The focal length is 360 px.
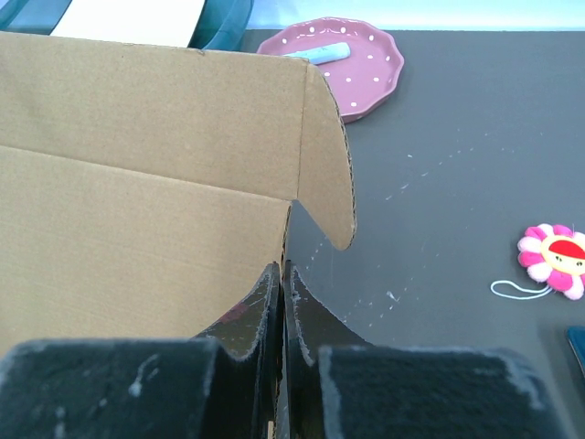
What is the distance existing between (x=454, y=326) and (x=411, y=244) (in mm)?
83

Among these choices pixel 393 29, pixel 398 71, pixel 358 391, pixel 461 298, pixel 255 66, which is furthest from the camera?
pixel 393 29

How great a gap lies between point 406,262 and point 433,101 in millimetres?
217

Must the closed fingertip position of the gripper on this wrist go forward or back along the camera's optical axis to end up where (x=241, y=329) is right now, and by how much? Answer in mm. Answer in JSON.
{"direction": "back", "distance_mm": 67}

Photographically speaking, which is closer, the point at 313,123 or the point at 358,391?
the point at 358,391

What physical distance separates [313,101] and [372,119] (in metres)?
0.313

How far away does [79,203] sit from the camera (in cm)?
19.4

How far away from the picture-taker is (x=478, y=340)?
11.78 inches

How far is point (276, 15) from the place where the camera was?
55.2 centimetres

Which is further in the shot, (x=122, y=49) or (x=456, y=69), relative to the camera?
(x=456, y=69)

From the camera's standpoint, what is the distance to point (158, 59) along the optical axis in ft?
0.498

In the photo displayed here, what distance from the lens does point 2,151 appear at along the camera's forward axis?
0.655 ft

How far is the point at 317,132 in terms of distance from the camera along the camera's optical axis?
0.144 m

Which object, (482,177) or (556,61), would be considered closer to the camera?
(482,177)

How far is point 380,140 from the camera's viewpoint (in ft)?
1.360

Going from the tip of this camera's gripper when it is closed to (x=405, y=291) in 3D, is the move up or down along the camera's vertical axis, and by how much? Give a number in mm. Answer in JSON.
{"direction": "down", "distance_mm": 43}

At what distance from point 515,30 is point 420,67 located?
0.479 feet

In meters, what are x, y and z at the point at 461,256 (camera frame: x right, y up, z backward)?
(0.159, -0.032, -0.336)

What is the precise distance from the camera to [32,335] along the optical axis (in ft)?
0.769

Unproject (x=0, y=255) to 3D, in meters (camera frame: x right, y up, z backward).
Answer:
(-0.183, -0.021, -0.221)

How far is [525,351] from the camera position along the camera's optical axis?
291 mm

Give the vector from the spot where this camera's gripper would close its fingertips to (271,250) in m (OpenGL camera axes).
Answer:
(-0.006, 0.007, -0.020)

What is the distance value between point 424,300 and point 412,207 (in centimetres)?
9.8

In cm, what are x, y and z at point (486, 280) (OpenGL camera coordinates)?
(17.6, -5.2, -32.2)

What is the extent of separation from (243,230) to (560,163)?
0.371 meters

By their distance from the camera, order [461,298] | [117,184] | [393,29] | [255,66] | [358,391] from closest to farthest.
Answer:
[358,391] → [255,66] → [117,184] → [461,298] → [393,29]

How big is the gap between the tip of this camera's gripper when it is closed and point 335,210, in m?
0.034
